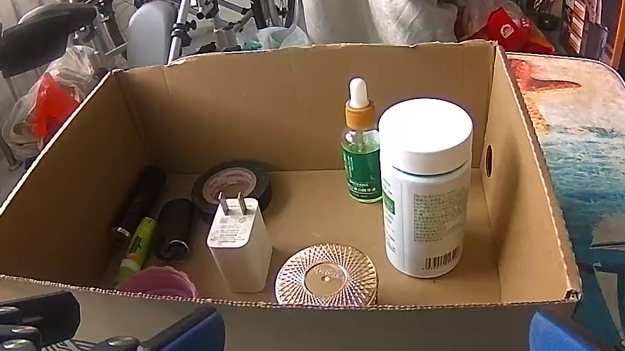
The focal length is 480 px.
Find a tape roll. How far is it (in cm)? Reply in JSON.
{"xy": [231, 180], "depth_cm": 38.5}
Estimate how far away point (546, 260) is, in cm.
20.5
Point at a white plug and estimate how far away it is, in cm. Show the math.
Position in the image: (238, 238)
Opposite edges: (225, 198), (253, 292)
Apparent size = sqrt((253 - 225)^2 + (292 - 198)^2) = 98 px
Real size: about 6.5 cm
Distance = focal length * real size / apparent size = 480 * 6.5 / 98 = 31.8 cm
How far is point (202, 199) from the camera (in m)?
0.371
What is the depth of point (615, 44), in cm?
118.3
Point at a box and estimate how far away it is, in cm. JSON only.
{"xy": [445, 342], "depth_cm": 18.9}
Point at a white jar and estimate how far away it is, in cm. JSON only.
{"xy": [424, 136], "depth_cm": 25.7}
